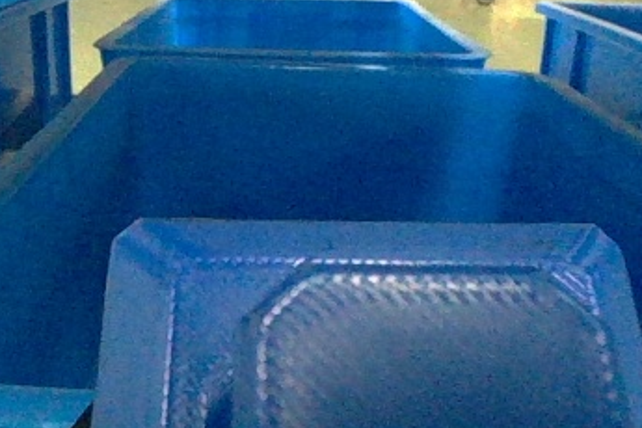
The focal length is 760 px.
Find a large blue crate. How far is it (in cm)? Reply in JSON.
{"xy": [237, 26], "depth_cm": 98.4}
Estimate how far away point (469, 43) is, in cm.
64.7
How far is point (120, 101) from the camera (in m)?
0.51
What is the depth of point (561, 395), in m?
0.06
